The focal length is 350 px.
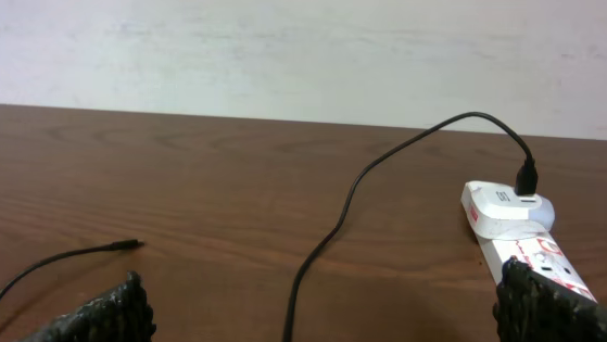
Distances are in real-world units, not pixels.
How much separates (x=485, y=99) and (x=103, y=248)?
566mm

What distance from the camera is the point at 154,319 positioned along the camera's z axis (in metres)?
0.281

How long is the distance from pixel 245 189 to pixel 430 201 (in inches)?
8.82

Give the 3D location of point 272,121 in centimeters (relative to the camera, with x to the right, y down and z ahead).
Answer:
(-5.5, -8.8, 62.7)

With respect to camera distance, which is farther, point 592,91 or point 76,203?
point 592,91

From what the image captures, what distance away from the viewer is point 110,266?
331 mm

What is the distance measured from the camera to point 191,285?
1.019 feet

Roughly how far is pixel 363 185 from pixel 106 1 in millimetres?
509

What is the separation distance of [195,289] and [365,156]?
0.301 meters

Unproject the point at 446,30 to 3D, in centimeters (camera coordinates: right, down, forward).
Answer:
(21.3, -20.8, 51.8)

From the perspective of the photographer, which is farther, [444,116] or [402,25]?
[444,116]

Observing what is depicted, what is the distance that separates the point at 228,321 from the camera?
277mm

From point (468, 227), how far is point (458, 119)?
271mm

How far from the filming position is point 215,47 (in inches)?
23.08

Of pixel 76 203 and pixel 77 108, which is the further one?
pixel 77 108

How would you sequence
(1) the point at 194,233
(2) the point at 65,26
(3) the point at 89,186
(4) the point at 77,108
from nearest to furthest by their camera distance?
(1) the point at 194,233 → (3) the point at 89,186 → (2) the point at 65,26 → (4) the point at 77,108

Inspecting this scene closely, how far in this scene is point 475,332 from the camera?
262 mm

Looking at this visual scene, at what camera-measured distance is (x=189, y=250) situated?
347 millimetres

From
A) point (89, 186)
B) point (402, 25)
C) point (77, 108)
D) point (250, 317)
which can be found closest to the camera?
point (250, 317)

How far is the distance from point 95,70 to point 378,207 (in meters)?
0.566

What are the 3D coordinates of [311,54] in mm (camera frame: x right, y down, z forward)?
(13, -186, 566)

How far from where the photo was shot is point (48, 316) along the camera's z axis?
28.5 cm

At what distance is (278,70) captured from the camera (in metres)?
0.587
